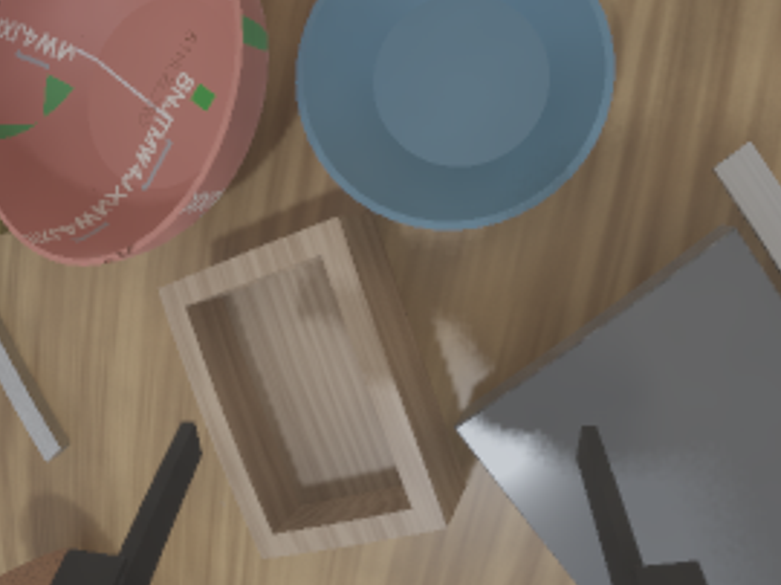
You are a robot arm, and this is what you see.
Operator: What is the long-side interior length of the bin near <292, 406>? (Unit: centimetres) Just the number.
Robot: 8.2
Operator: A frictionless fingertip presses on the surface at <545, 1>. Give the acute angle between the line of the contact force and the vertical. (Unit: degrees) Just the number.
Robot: 47
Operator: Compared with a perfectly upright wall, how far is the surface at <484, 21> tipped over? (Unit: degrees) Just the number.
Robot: 90
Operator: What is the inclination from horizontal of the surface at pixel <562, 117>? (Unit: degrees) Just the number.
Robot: 47
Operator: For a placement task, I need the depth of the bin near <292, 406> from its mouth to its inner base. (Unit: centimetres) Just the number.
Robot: 2.4
